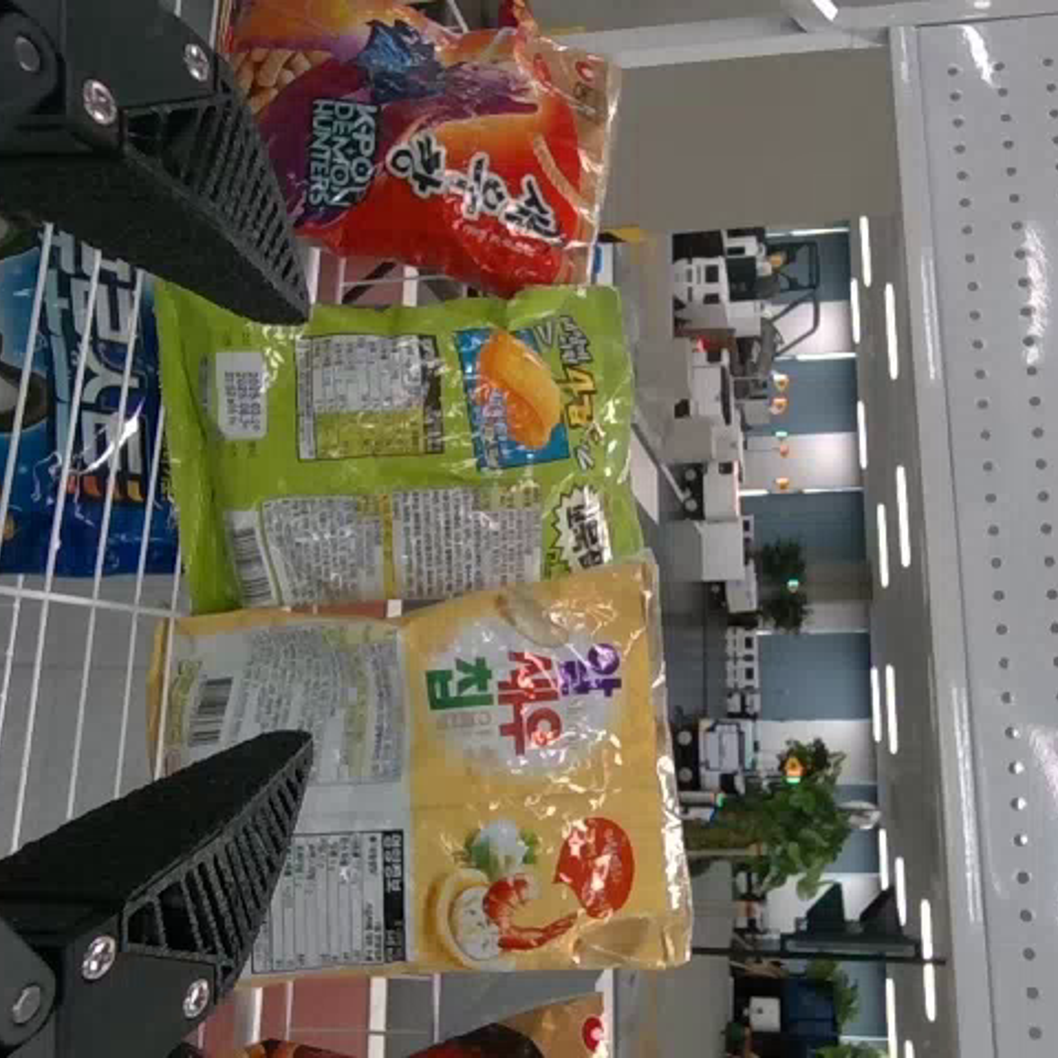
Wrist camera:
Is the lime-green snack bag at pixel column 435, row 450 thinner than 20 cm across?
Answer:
Yep.
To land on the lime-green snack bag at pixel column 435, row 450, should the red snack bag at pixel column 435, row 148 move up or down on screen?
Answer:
down
